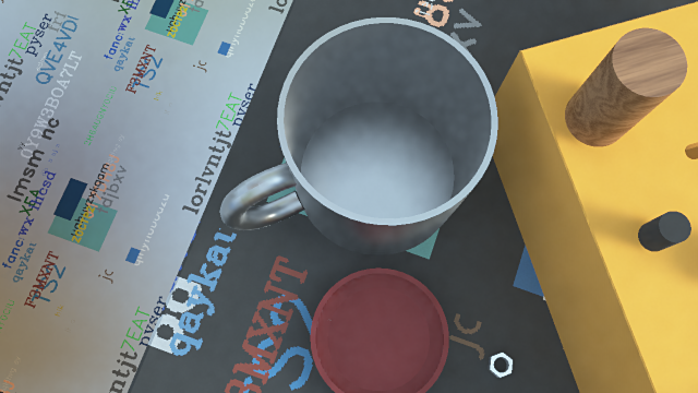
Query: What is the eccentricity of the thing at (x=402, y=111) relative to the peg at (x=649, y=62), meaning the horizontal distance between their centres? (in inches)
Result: 3.1
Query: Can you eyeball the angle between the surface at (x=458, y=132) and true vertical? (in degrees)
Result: 2
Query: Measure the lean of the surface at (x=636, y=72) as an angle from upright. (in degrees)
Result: 90
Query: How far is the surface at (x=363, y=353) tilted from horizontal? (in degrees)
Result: 0
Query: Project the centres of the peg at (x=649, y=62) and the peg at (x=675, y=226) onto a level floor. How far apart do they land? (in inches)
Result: 1.9
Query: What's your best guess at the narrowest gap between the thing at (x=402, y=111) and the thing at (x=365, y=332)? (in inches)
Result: 0.3
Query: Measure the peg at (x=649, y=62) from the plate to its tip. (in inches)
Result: 1.9
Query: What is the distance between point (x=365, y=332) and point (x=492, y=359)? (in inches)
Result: 2.3
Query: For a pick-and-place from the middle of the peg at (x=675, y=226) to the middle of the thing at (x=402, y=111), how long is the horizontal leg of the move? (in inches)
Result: 4.1
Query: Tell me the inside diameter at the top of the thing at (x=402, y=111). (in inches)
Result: 3.1
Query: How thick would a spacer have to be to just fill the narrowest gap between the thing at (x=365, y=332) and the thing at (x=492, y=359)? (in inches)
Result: 0.8
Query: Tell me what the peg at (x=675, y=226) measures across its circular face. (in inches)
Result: 0.4
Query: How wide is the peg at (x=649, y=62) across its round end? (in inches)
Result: 0.9
